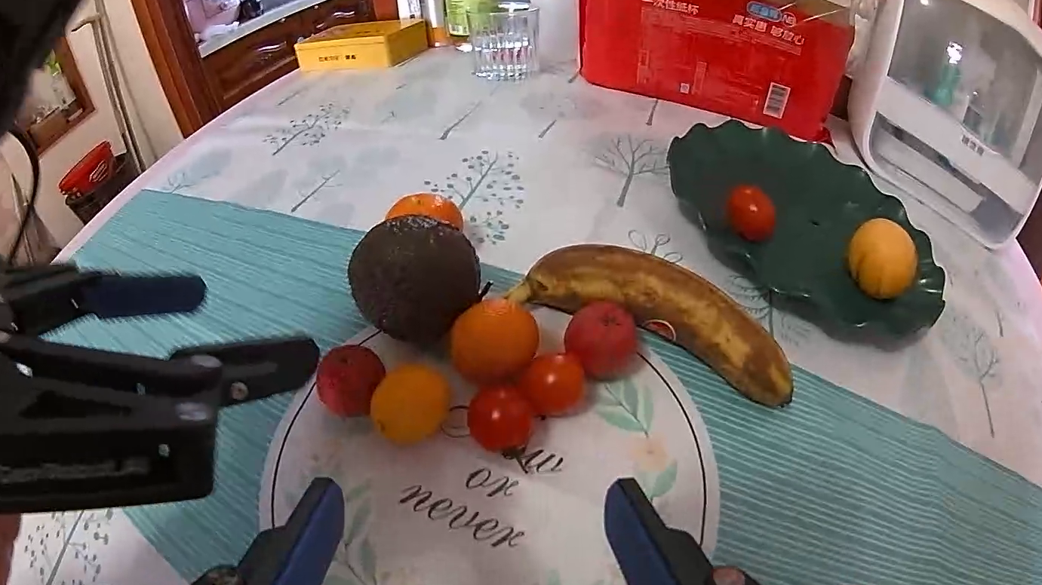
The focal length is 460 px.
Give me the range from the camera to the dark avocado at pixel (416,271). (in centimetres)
Its depth is about 19.6 cm.

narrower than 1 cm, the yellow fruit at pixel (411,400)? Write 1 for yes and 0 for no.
0

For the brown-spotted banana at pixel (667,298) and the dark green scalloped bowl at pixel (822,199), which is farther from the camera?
The dark green scalloped bowl is farther.

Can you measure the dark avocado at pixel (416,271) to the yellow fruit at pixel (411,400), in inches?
Straight line: 2.2 in.

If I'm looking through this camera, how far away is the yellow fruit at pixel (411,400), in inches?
7.3 in.

